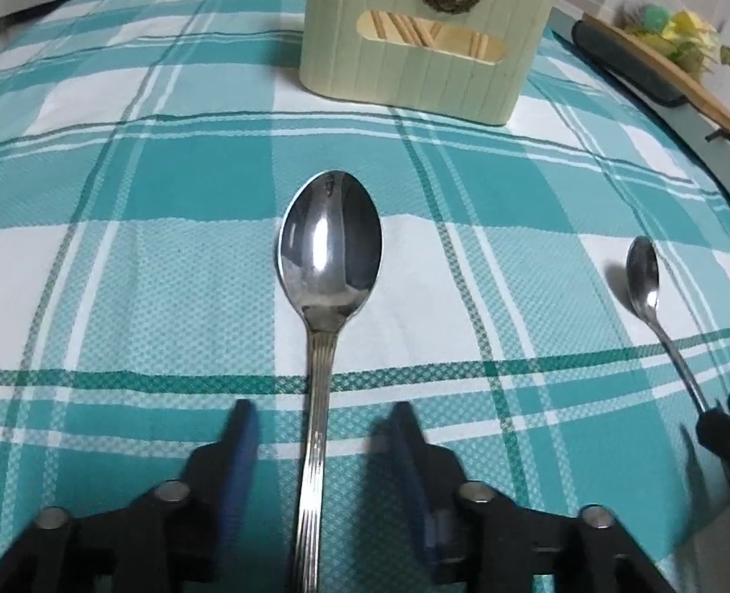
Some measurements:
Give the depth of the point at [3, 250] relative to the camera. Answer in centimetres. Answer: 13.7
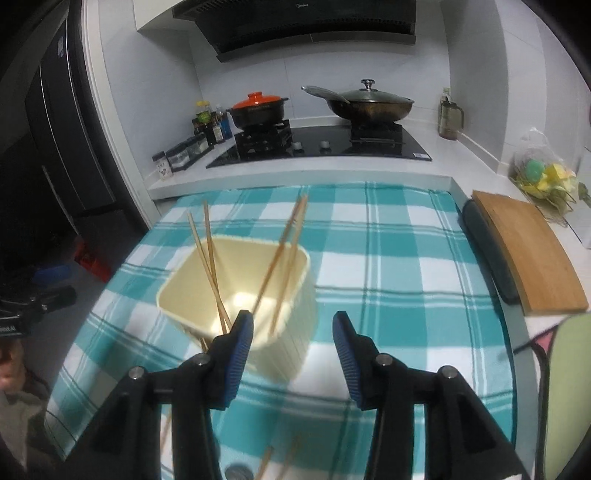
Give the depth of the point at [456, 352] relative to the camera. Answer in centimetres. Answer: 23.2
